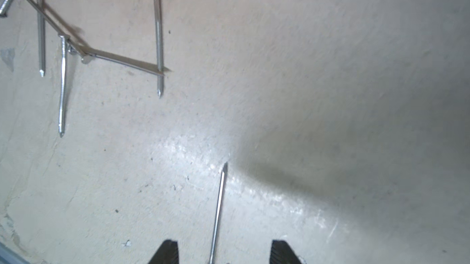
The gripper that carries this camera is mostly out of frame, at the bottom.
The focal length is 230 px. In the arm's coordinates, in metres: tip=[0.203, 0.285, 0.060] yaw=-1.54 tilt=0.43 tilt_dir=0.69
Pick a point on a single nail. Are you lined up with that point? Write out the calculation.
Single nail: at (217, 216)
Spot straight below the gripper: (246, 199)
Gap right in the picture ≈ -0.020 m
Gap up in the picture ≈ -0.013 m
Picture right, in the arm's axes = (cos(yaw), sin(yaw)) = (cos(-1.54), sin(-1.54)) = (0.031, -1.000)
Picture up, in the arm's axes = (-sin(yaw), cos(yaw)) = (1.000, 0.031)
Move = gap right · picture right + gap up · picture up = -0.020 · (0.031, -1.000) + (-0.013) · (1.000, 0.031) = (-0.014, 0.020) m
New position = tip + move = (0.203, 0.285) + (-0.014, 0.020) = (0.189, 0.305) m
Distance to move = √((-0.014)² + 0.020²) = 0.024 m
Lined up (within 0.02 m)? 0.024 ≥ 0.02, so no
